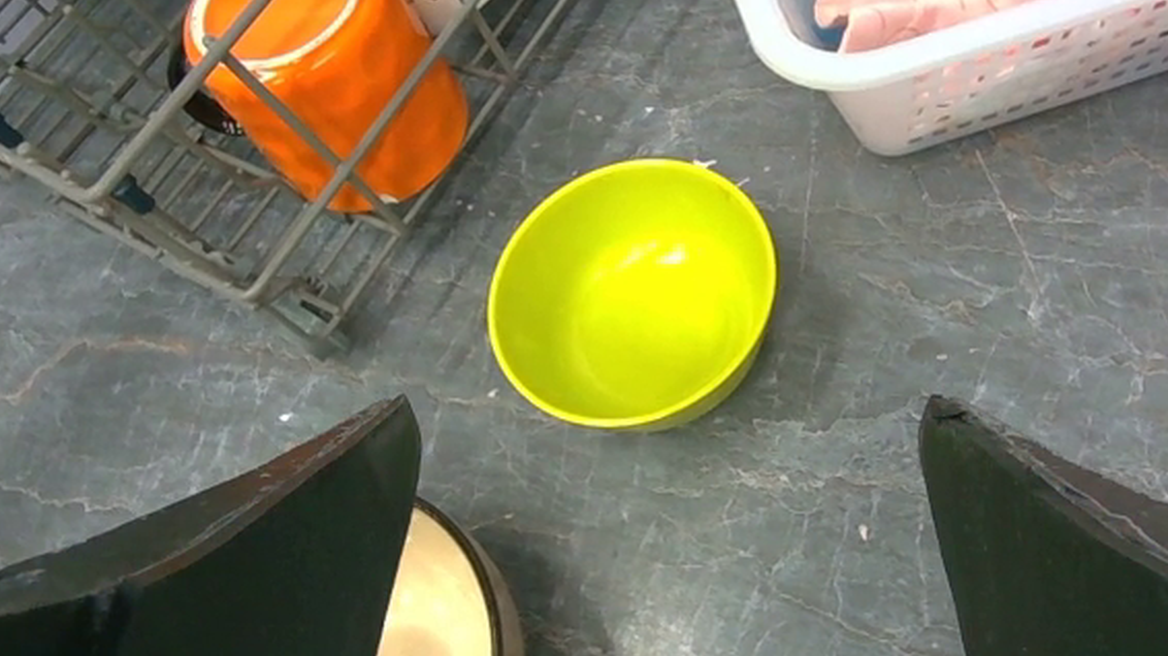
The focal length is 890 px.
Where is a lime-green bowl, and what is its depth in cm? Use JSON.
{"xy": [634, 277], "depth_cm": 38.6}
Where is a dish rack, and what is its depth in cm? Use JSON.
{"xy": [27, 95], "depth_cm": 58.4}
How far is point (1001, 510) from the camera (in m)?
0.113
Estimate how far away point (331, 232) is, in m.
0.459
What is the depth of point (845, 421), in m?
0.345
